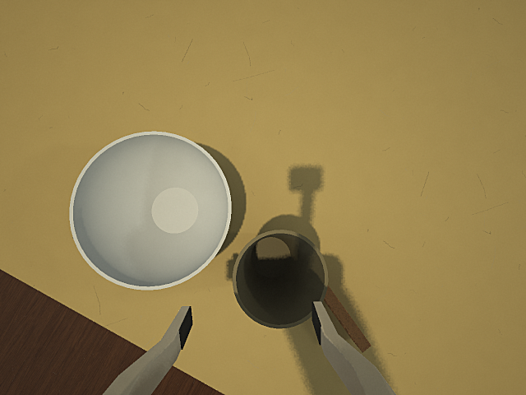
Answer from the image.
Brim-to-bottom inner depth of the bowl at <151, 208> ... 6.7 centimetres
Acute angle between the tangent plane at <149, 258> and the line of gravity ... 38°
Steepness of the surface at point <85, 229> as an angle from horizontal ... 76°
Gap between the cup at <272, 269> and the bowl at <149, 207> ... 2.2 centimetres
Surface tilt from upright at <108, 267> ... 11°
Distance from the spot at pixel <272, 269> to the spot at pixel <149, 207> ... 17.3 centimetres
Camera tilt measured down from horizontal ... 85°
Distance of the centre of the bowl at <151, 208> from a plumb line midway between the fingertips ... 12.3 centimetres
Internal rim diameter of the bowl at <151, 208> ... 14.8 centimetres
